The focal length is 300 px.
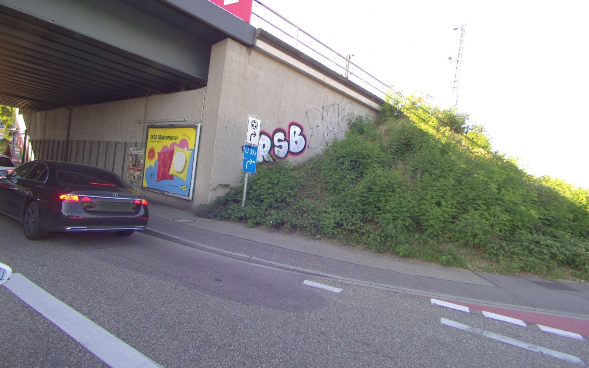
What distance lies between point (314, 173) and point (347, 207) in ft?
10.7

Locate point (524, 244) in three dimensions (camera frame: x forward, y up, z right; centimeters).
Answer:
(799, -132, 603)

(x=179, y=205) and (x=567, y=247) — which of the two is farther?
(x=179, y=205)

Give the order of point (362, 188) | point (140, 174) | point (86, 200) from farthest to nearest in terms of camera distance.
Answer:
point (140, 174)
point (362, 188)
point (86, 200)

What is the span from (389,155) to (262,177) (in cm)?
510

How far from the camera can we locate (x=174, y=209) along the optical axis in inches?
443

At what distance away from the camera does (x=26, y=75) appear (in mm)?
14600

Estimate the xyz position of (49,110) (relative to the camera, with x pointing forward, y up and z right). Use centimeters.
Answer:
(2555, 662, -2080)

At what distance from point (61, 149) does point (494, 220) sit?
24395mm

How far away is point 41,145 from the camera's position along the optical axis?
910 inches

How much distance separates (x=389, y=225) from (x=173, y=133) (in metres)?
8.93

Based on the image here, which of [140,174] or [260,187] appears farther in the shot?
[140,174]

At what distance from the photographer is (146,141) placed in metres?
13.3

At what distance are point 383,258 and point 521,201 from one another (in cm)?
497

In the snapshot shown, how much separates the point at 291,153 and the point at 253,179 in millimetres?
2639

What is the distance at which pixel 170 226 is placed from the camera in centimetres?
815

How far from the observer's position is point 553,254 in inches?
340

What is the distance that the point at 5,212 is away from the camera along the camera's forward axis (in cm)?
650

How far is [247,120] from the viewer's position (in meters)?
9.71

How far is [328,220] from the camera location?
8.77 m

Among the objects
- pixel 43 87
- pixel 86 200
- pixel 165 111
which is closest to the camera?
pixel 86 200

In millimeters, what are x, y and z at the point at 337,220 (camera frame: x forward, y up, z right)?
(8727, -800, 1206)

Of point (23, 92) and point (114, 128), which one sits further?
point (23, 92)
